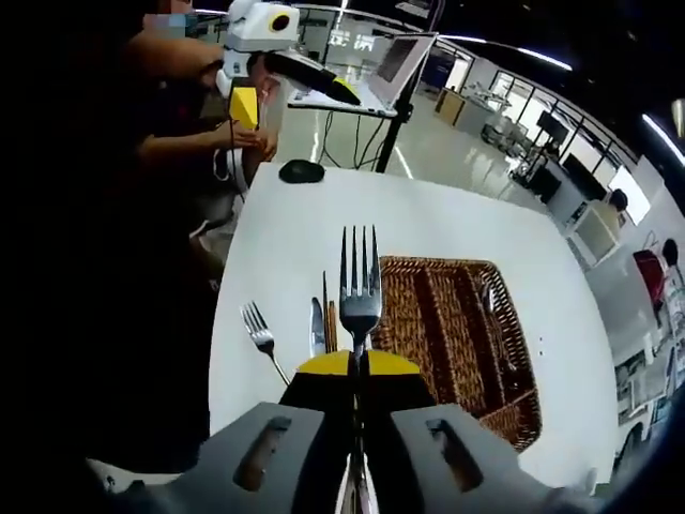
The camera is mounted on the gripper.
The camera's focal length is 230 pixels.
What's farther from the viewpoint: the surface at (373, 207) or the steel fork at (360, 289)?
The surface at (373, 207)
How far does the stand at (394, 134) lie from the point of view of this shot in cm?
68.2cm
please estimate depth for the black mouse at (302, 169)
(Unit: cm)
45.9cm
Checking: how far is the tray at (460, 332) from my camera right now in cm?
32.2cm
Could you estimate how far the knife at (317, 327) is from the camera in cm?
29.0cm
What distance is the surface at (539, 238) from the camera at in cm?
60.6cm
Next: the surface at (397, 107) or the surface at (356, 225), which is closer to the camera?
The surface at (356, 225)
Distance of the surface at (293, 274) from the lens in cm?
33.1cm
